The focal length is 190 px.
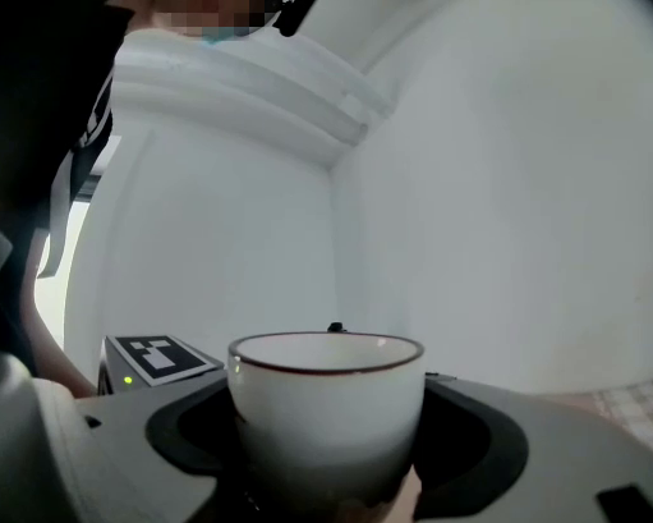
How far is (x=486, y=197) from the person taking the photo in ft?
1.43

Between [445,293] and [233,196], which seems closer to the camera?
[445,293]

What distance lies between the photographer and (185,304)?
55.6 cm

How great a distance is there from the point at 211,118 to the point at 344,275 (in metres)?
1.02

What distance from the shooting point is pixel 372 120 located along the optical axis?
863mm

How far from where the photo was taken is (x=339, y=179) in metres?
1.03

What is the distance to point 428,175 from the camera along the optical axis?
0.60m

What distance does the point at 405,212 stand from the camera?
663mm

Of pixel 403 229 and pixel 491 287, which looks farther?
pixel 403 229

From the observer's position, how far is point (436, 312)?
51.9 cm

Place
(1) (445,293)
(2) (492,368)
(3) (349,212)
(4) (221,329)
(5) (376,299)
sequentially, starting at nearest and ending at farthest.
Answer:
(2) (492,368)
(1) (445,293)
(4) (221,329)
(5) (376,299)
(3) (349,212)

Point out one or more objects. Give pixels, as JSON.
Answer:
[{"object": "cup", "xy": [326, 397]}]

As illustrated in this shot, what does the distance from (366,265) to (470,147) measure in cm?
56.5

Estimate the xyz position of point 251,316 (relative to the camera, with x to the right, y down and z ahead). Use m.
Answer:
(-0.283, 0.203, 0.672)

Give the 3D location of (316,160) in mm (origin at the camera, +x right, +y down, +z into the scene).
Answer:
(-61, -606, 1093)

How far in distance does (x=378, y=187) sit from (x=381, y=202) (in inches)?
3.11

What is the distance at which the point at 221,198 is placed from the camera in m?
0.73

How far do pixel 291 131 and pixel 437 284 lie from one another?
992mm
